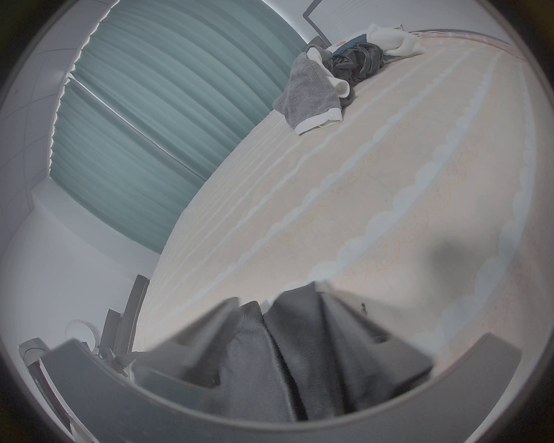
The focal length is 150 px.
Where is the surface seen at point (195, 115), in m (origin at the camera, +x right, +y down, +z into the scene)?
(-0.748, -0.978, 1.104)

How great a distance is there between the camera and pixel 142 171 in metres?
1.286

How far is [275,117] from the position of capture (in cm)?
64.4

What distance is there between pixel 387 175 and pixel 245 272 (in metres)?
0.182

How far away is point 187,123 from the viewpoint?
1.127 meters

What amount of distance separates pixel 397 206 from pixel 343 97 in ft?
0.837

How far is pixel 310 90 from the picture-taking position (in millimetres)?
225

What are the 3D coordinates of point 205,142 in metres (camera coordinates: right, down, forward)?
(-0.697, -0.774, 1.279)

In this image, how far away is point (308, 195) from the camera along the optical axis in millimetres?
172

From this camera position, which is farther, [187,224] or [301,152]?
[187,224]

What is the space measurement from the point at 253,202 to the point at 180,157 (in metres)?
1.551

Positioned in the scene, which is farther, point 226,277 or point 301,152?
point 301,152

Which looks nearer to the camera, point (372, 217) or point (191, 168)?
point (372, 217)

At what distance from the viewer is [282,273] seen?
0.137 m

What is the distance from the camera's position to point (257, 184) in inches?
11.65

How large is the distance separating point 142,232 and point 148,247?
0.338m

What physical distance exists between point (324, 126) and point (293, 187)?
0.483ft

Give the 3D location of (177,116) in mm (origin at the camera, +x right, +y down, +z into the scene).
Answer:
(-927, -979, 1063)

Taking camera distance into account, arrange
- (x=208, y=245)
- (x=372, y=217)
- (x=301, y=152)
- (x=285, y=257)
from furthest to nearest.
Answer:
(x=208, y=245) > (x=301, y=152) > (x=285, y=257) > (x=372, y=217)

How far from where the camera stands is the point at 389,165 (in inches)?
4.48

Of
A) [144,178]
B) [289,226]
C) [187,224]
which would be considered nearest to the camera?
[289,226]

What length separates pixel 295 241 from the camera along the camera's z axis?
14.8 cm

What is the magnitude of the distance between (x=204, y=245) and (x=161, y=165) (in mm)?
1598
